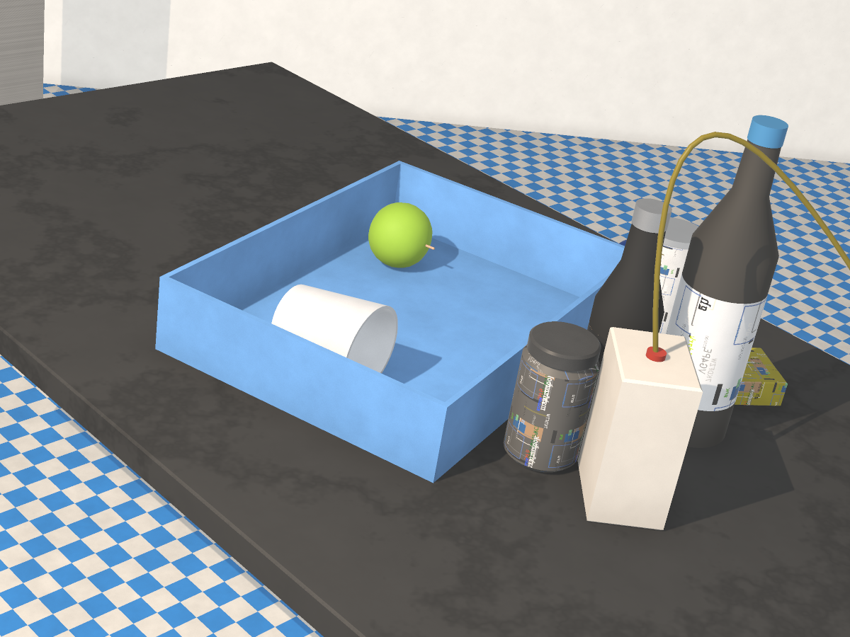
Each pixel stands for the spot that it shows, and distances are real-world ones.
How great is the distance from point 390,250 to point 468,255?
122 millimetres

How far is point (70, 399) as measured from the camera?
120.6 centimetres

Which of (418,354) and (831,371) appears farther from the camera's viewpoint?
(831,371)

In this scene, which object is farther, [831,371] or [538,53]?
[538,53]

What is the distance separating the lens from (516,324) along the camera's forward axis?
141.2 centimetres

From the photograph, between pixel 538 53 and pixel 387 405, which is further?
pixel 538 53

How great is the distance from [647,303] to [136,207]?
2.059 feet

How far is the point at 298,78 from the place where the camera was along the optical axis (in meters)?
1.953

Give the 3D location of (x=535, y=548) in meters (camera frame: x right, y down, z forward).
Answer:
(0.087, 0.181, 1.101)

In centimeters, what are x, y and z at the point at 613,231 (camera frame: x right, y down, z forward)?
(48.6, -22.5, 359.8)

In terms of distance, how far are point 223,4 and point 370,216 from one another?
2.488 metres

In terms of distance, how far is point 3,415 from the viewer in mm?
2499

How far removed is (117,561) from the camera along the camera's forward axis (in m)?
2.203

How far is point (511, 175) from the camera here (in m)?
3.820

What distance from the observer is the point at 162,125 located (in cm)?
173.5

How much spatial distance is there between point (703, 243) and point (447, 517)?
32.0 centimetres

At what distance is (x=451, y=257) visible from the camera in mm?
1525
